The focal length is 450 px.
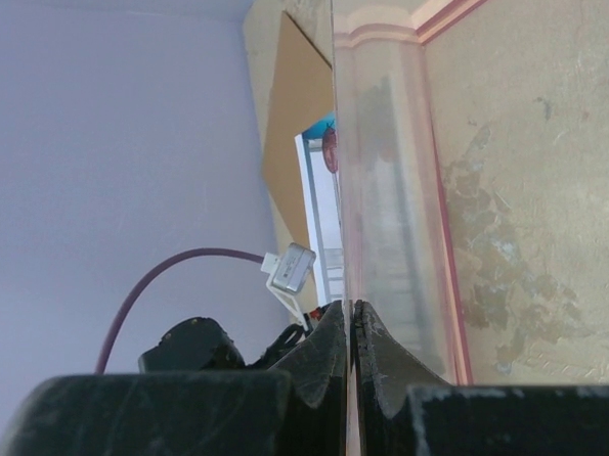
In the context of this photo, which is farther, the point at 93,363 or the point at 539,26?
the point at 93,363

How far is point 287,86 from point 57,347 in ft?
1.777

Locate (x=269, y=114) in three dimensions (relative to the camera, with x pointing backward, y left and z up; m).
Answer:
(-0.785, 0.058, 0.197)

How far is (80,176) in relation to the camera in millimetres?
772

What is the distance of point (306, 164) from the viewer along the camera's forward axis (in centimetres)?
66.3

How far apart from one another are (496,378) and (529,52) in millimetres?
259

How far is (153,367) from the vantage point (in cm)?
33.9

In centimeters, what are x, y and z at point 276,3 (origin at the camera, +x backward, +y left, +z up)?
(-69.5, 4.1, 34.5)

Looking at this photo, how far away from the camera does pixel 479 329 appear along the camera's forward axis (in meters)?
0.370

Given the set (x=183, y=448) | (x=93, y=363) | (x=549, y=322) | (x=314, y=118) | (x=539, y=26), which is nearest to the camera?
(x=183, y=448)

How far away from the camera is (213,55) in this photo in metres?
0.866

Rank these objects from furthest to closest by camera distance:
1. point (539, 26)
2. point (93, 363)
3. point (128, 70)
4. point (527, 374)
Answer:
point (128, 70)
point (93, 363)
point (527, 374)
point (539, 26)

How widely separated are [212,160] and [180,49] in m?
0.209

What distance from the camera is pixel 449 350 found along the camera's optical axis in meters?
0.401

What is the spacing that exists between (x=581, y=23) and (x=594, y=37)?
0.52 inches

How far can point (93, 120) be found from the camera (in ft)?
2.577

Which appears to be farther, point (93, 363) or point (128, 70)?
point (128, 70)

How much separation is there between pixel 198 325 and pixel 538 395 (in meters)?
0.349

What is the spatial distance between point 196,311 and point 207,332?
484mm

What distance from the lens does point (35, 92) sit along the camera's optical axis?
761mm

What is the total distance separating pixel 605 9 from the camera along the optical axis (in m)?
0.236

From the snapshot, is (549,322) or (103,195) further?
(103,195)

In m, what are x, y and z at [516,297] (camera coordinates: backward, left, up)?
(-0.326, -0.164, -0.054)
